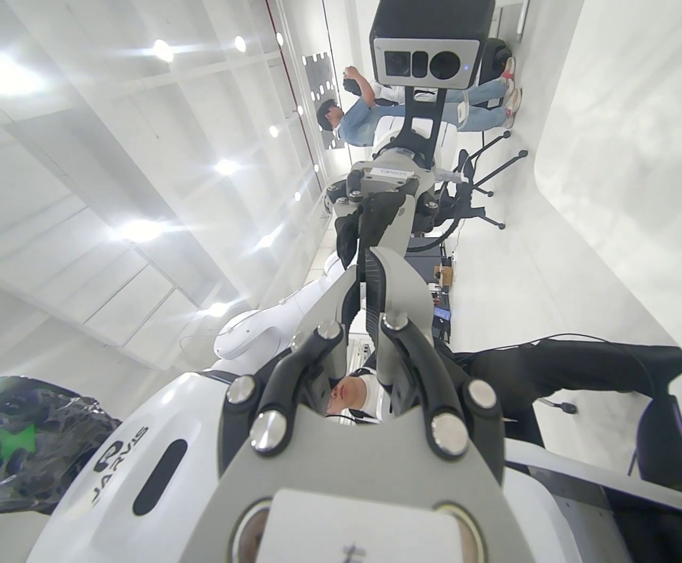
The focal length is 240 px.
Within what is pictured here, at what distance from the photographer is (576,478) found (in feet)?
1.09

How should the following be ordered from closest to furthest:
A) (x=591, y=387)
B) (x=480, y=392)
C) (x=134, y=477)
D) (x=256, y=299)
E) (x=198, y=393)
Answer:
(x=480, y=392)
(x=134, y=477)
(x=198, y=393)
(x=591, y=387)
(x=256, y=299)

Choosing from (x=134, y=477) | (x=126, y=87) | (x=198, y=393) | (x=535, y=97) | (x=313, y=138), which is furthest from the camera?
(x=313, y=138)

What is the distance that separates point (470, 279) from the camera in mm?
3129

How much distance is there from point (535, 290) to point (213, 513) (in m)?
2.04

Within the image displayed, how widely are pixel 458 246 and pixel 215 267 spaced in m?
3.86

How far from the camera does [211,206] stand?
359.8cm

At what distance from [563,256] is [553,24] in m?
1.47

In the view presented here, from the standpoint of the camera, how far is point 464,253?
3.45 m

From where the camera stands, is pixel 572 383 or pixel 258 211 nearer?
pixel 572 383

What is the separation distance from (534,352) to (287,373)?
87.9 cm

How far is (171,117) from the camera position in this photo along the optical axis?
123.92 inches

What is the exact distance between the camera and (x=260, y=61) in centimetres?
445.9

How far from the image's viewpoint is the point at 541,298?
158.5 cm

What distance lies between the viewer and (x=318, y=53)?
494.1cm

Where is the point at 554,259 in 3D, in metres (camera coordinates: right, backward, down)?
(1.189, -1.457, -0.022)

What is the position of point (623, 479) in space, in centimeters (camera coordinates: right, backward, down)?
(39.4, -35.1, 32.3)

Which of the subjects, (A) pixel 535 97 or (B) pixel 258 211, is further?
(B) pixel 258 211

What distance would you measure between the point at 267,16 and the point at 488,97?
16.983 feet

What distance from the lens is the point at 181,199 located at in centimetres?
322.7

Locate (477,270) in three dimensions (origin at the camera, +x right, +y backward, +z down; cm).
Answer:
(140.8, -286.5, 8.7)

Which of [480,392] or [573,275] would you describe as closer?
[480,392]

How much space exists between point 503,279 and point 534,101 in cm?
138.8
